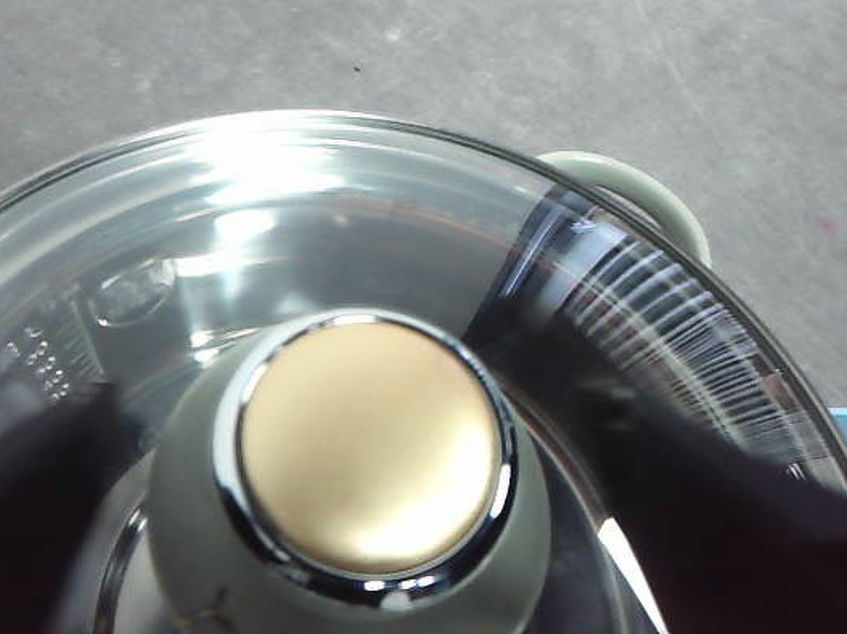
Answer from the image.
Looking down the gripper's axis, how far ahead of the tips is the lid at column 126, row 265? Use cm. 7.1 centimeters
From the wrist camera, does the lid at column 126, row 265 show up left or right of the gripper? left
